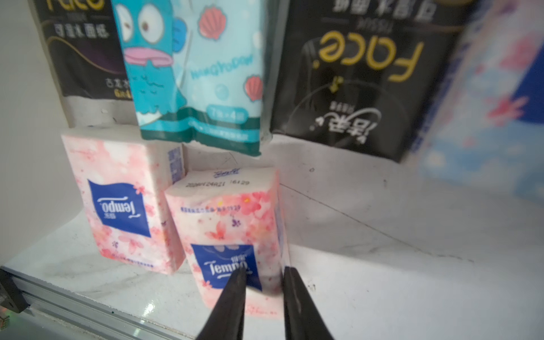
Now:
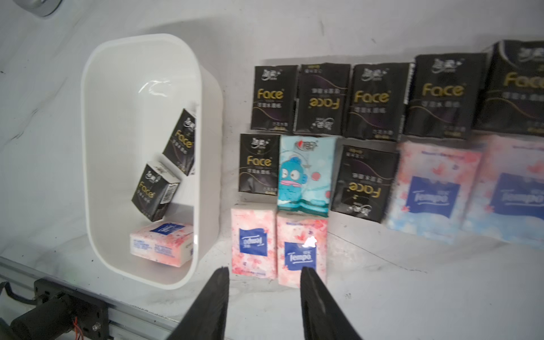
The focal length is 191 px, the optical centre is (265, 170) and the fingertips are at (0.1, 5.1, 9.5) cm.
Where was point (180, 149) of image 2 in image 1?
out of view
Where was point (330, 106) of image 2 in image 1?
out of view
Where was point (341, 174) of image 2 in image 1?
[297, 9]
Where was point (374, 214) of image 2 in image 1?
[386, 136]
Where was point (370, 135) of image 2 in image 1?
out of view
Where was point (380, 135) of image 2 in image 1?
out of view
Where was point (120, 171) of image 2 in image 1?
out of view
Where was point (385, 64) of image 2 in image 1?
out of view
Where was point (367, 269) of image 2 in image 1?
[350, 251]
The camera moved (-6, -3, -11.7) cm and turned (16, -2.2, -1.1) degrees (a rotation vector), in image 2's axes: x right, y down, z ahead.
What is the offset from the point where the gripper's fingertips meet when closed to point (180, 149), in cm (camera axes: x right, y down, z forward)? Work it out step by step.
Match in image 1: out of view, so can't triangulate
Depth by eye ~ 22.8 cm
Right of the camera ~ -10.1 cm
Down from the camera ~ -2.3 cm
Offset = (right, down, depth) - fingertips = (-10.1, -2.3, 22.8) - (0.1, 5.1, 9.5) = (-10.2, -7.4, 13.3) cm
If I closed now, would that point be between the fingertips? no
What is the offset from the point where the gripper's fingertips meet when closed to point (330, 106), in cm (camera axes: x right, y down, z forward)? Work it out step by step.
Match in image 1: out of view, so can't triangulate
Depth by eye ~ 17.8 cm
Right of the camera ~ 6.1 cm
Down from the camera ~ -5.6 cm
Offset = (right, down, depth) - fingertips = (6.1, -5.6, 17.8) - (0.1, 5.1, 9.5) = (6.0, -10.7, 8.3) cm
If I closed now, would that point be between the fingertips? no
